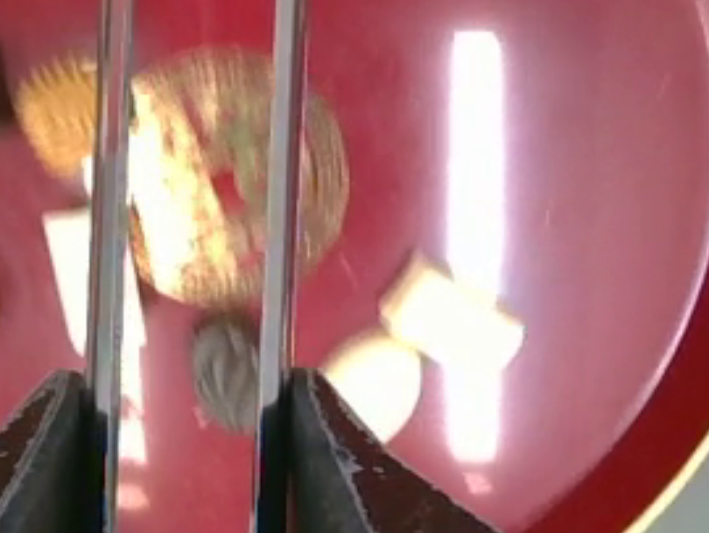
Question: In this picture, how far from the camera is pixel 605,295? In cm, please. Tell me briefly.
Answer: 31.1 cm or so.

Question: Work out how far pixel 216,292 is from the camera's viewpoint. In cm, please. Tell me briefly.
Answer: Pixel 216,292 sits about 29.9 cm away.

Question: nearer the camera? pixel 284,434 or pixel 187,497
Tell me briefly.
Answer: Pixel 284,434 is closest.

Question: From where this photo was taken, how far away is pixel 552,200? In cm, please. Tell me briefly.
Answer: Pixel 552,200 sits about 30.3 cm away.

